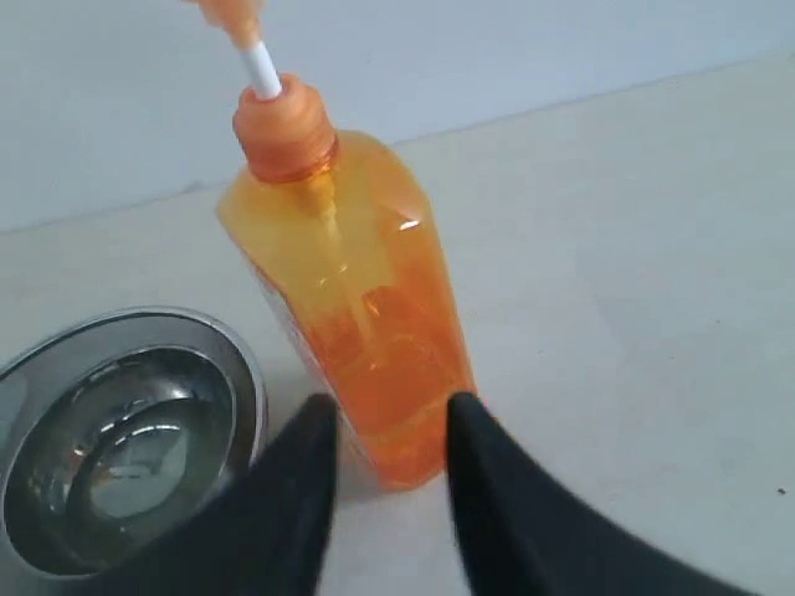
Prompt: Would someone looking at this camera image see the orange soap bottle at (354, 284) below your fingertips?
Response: no

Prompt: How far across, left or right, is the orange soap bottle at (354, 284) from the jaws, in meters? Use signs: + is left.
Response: 0.014

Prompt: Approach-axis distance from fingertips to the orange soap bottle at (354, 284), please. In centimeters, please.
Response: 12.3

